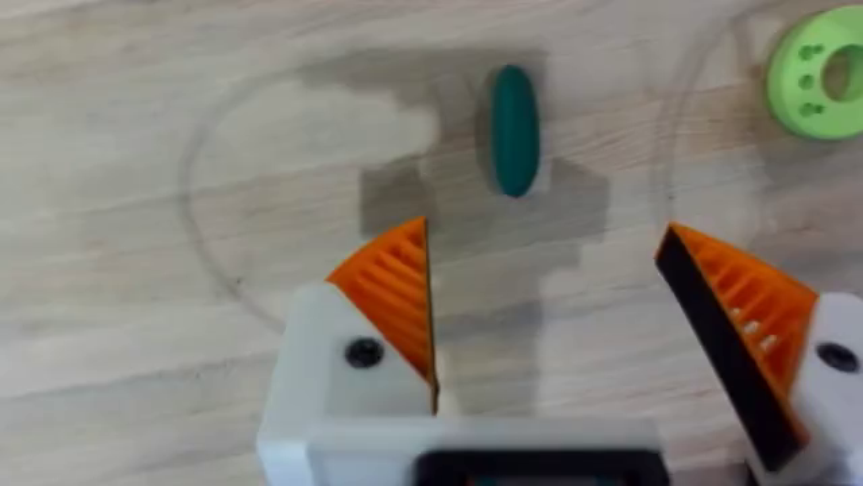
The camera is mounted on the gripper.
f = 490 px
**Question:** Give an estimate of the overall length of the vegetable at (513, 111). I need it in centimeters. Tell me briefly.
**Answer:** Based on the photo, the length of the vegetable at (513, 111) is estimated at 8.9 cm.

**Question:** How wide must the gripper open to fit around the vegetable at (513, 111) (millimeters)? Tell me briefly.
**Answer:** For the vegetable at (513, 111), the width is 33 mm.

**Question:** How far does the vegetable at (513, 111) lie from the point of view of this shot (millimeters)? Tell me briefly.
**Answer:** The depth of the vegetable at (513, 111) is 343 mm.

